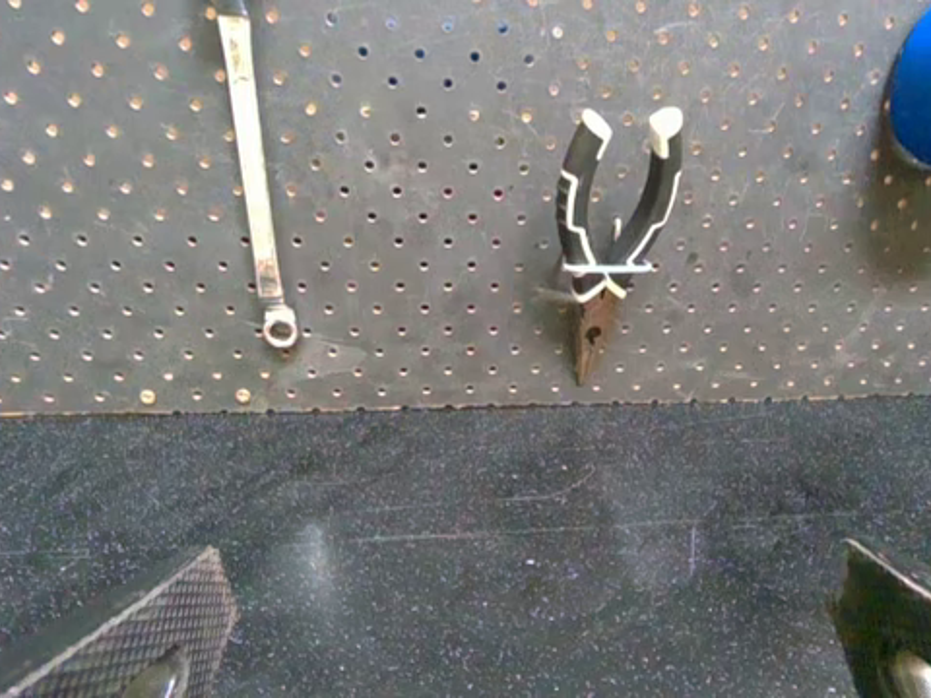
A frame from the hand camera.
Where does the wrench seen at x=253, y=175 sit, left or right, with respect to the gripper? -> Looks like left.
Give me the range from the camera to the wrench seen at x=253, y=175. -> About 0.302 m from the camera.
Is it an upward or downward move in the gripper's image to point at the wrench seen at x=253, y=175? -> Up.
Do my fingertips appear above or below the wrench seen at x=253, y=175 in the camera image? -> In the camera image, the fingertips are below the wrench seen at x=253, y=175.
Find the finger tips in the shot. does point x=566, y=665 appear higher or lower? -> In the shot, point x=566, y=665 appears lower than the finger tips.
